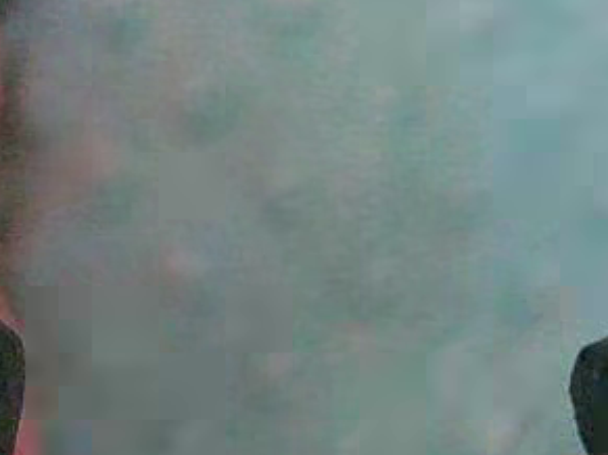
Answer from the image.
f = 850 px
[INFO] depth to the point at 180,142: 15.1 cm
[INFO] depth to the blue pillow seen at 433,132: 16.6 cm
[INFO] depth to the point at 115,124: 14.7 cm
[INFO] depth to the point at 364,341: 16.8 cm
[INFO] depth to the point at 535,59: 17.2 cm
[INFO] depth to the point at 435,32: 16.5 cm
